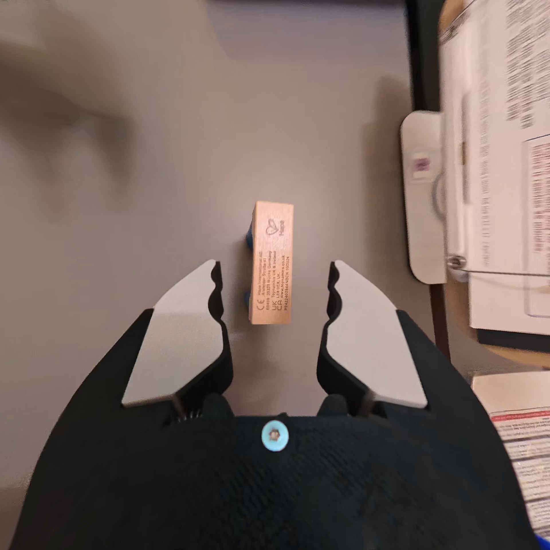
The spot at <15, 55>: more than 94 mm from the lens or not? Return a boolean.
true

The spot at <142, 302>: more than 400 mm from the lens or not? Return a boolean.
false

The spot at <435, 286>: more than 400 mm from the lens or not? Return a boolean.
false

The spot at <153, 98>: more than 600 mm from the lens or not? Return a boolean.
false

